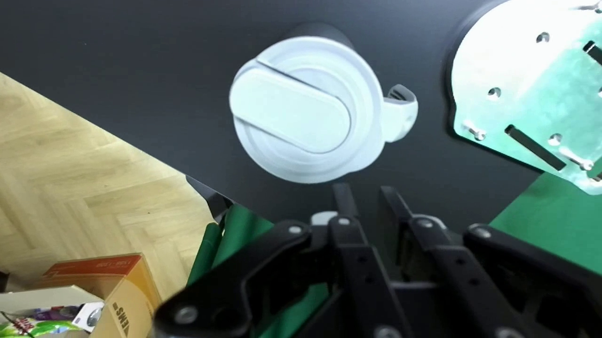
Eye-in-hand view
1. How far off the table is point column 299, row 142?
It's 0.238 m up.
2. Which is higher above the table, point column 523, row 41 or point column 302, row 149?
Point column 302, row 149 is higher.
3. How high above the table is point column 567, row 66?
Its height is 0.021 m.
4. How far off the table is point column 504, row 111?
It's 0.020 m up.
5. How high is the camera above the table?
The camera is at 0.432 m.
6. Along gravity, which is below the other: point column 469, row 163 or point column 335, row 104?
It's point column 469, row 163.
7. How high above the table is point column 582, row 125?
It's 0.020 m up.
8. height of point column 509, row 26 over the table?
It's 0.019 m up.
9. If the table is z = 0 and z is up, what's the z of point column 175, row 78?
It's 0.000 m up.
